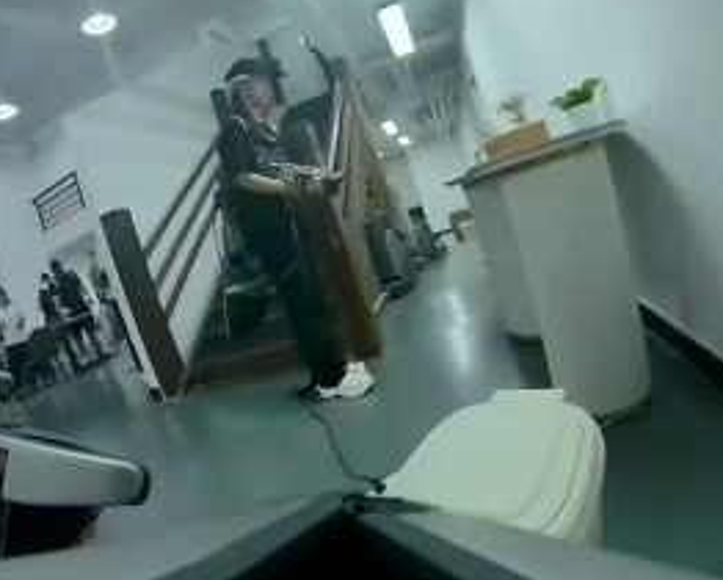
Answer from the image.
How far away from the viewer does the point at 517,216 sit?
[A] 3.5 ft
[B] 1.7 ft
[C] 7.0 ft
A
How far away from the viewer does the bin near 520,459 sit?
[A] 1.4 ft
[B] 0.6 ft
A
How far away from the viewer does the point at 633,302 sit?
[A] 3.3 ft
[B] 6.8 ft
[C] 14.2 ft
[D] 29.6 ft
A
How far away from the viewer does the point at 122,156 sit?
[A] 5.5 ft
[B] 3.3 ft
[C] 2.0 ft
[D] 8.9 ft
D
How far away from the viewer does the point at 288,382 sit?
[A] 7.4 ft
[B] 16.2 ft
A
How far away from the viewer does the point at 200,233 sit?
[A] 10.6 ft
[B] 3.1 ft
[C] 4.6 ft
[D] 7.0 ft
A
Along the viewing direction, how far away is the point at 343,238?
[A] 6.9 ft
[B] 4.9 ft
A
